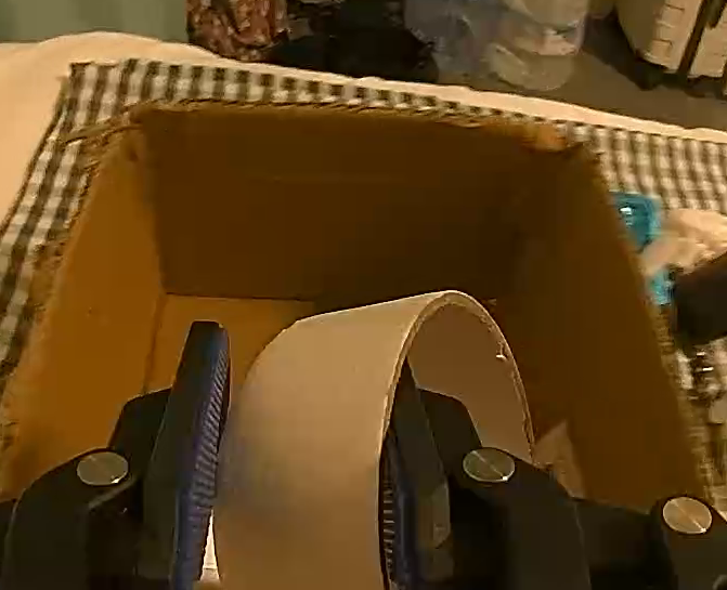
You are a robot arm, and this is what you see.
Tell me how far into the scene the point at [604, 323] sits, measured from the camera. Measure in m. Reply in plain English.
The estimated depth of the point at [604, 323] from the camera is 0.272 metres.
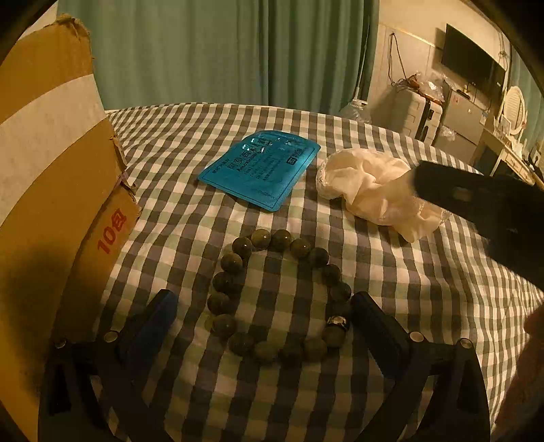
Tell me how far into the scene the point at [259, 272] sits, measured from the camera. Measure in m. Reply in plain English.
The estimated depth of the point at [259, 272] from the camera is 0.109 metres.
